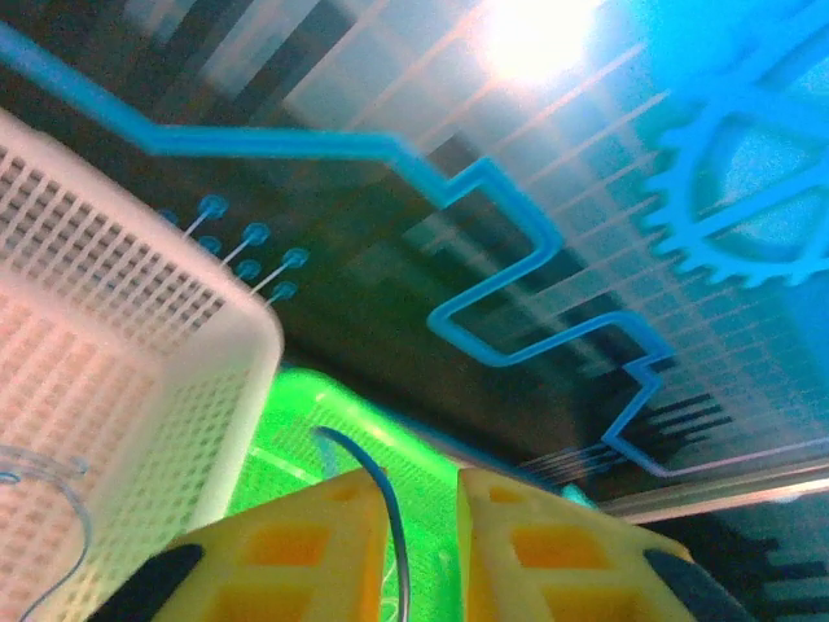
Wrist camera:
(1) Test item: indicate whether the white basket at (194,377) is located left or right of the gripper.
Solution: left
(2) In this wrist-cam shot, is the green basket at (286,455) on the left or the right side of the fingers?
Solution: left
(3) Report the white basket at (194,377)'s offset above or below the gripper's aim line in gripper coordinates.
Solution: 150 mm down
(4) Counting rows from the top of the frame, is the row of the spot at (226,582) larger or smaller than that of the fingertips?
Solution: larger
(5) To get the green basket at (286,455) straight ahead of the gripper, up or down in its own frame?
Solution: down
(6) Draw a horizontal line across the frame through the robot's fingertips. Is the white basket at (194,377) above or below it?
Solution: above
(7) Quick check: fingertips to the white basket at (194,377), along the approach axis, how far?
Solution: 252 mm
